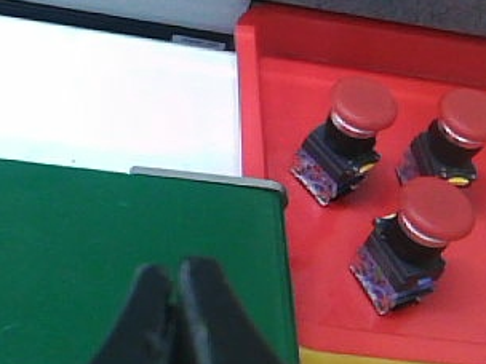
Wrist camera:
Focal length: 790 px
Prompt: Width of the red button at x=363, y=102 please.
Response: 4 cm.

